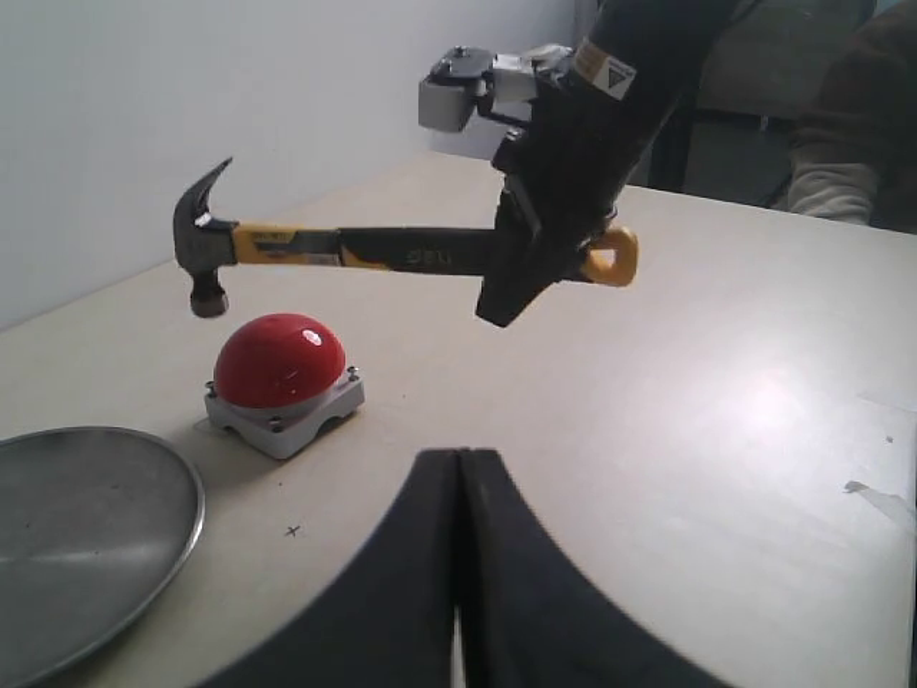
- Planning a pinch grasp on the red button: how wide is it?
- 8.8 centimeters
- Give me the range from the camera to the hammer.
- It's about 38.6 centimeters away.
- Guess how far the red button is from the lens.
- The camera is 48.1 centimeters from the red button.
